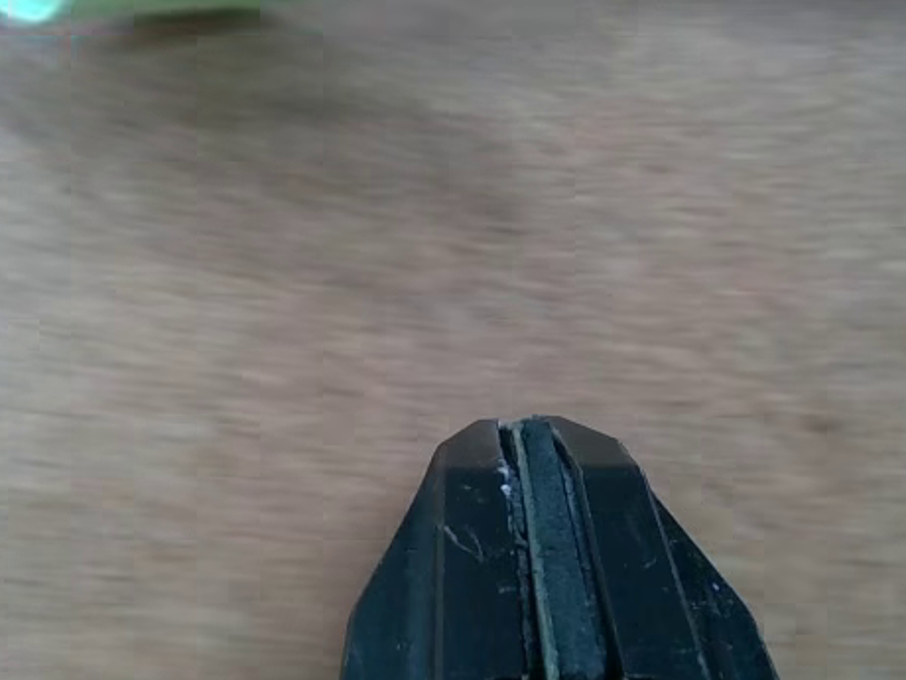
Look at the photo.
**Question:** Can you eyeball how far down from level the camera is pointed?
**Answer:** 53°

